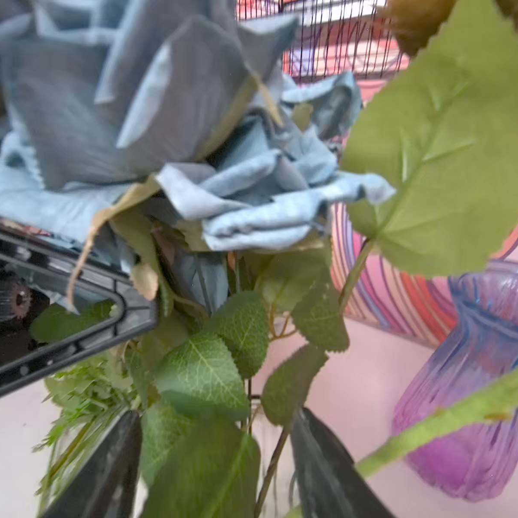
Q: Is the gripper located right or left of the green leaf @ (444, 130) in the camera view?
A: Left
Q: Looking at this image, if the gripper moves 2 centimeters forward, will the fingertips stop short of the green leaf @ (444, 130)? Answer yes or no.
A: Yes
